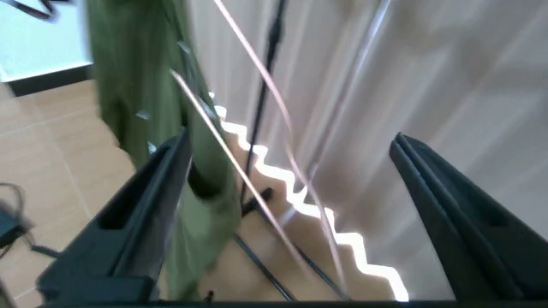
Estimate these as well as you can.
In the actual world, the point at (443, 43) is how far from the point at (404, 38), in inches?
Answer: 3.1
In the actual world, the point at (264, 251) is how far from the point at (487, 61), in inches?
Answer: 35.1
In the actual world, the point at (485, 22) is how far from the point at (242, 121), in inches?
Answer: 34.3
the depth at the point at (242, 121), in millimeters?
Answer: 1193
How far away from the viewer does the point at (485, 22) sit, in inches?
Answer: 19.4
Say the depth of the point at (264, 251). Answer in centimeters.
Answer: 106.9
